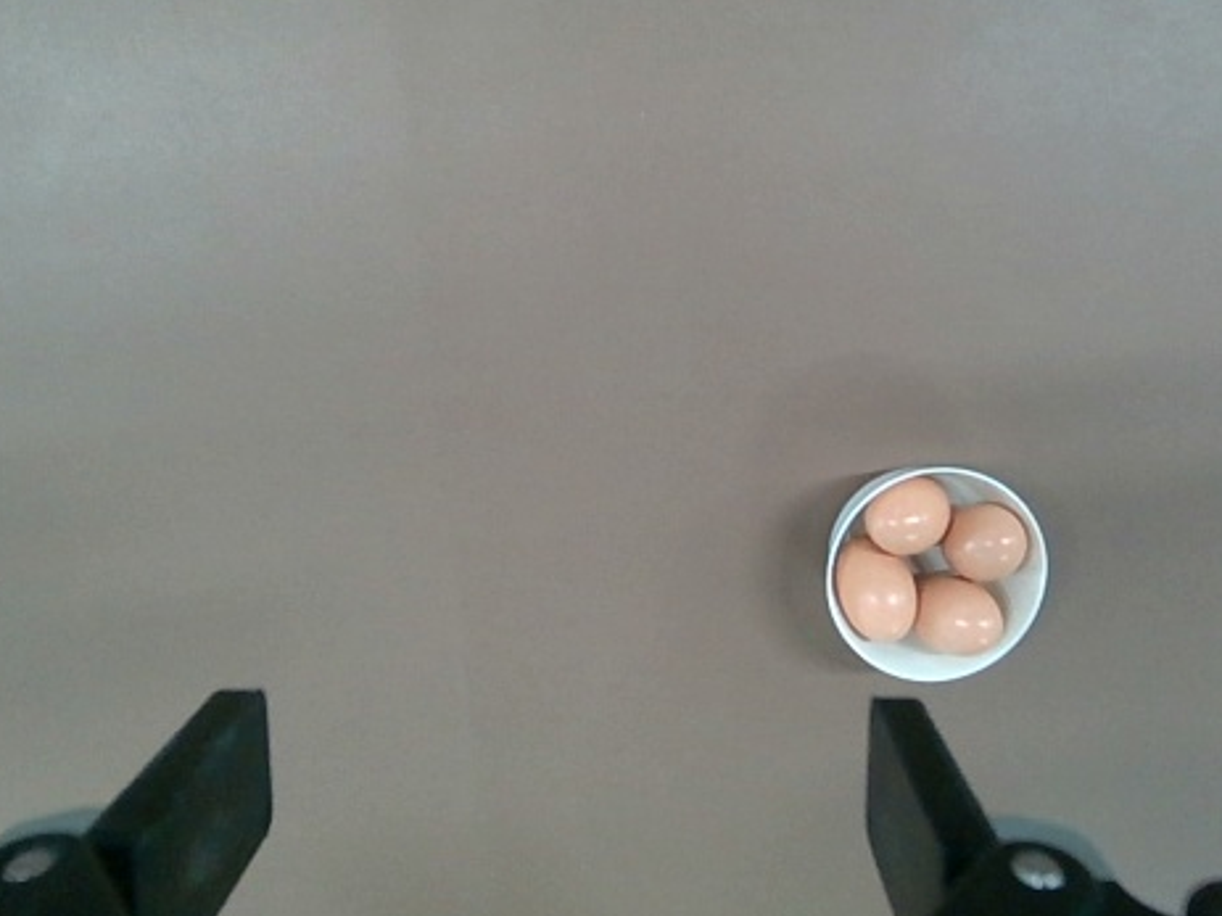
To drag the bowl at x=911, y=661 toward the centre of the photo, which way should it be pulled, left or right?
Left.

Of two statements, 'the bowl at x=911, y=661 is left of the centre' and 'the bowl at x=911, y=661 is right of the centre', which is true, the first or the second?
The second.

